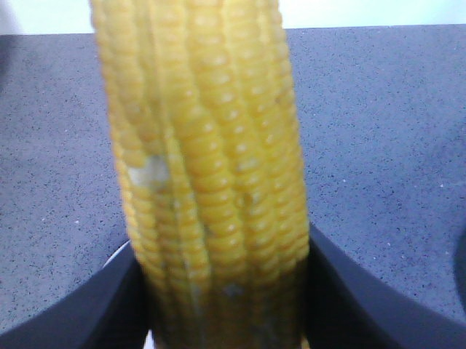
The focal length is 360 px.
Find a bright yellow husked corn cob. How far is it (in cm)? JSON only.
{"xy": [196, 70], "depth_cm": 7.7}
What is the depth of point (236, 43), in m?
0.078
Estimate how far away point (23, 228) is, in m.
0.414
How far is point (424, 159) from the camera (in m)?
0.443
